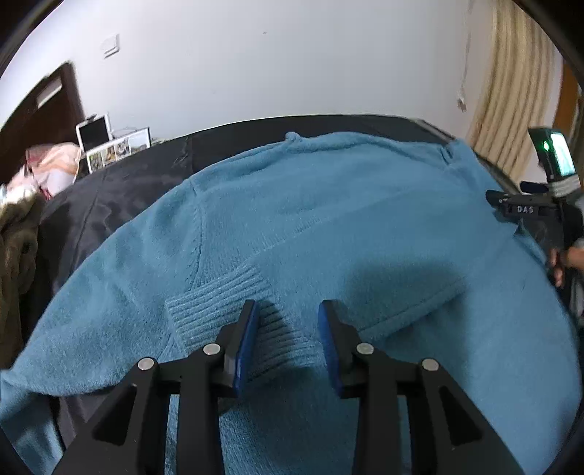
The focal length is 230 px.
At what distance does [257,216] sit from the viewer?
18.1 centimetres

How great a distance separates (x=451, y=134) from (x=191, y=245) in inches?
48.23

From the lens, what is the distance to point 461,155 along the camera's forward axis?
240 millimetres

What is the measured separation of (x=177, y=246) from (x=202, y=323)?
0.237 ft

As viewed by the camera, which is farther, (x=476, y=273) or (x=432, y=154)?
(x=432, y=154)

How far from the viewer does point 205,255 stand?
15.4 cm

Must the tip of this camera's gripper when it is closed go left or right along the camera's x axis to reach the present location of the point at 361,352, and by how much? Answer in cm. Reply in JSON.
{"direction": "right", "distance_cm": 2.8}

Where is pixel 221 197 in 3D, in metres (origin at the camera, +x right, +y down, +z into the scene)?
(-0.061, -0.045, 0.194)

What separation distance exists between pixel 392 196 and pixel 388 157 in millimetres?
90

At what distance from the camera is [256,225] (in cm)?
17.4

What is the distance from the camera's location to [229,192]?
19.9 cm

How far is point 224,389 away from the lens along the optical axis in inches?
2.52

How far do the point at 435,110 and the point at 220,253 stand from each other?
1.102 m

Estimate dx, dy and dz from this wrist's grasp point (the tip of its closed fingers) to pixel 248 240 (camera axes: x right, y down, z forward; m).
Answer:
(-0.029, -0.040, 0.034)

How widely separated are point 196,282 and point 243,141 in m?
0.238

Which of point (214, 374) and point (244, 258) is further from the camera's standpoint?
point (244, 258)

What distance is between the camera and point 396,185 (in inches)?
8.50

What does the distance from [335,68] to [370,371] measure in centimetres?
91.2

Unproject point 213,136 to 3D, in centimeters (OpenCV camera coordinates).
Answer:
(-12.1, -17.6, 31.4)

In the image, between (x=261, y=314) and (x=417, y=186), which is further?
(x=417, y=186)

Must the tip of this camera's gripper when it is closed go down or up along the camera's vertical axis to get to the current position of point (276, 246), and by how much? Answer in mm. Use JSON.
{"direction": "up", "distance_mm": 35}

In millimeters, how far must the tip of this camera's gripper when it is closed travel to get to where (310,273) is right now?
27

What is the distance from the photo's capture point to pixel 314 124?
0.345 meters

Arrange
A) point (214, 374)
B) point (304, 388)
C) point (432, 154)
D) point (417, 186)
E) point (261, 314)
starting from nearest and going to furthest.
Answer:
point (214, 374) < point (304, 388) < point (261, 314) < point (417, 186) < point (432, 154)

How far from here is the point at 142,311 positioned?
11.8 cm

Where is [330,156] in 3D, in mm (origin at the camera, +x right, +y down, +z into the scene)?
(49, -106, 246)

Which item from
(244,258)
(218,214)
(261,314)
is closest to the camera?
(261,314)
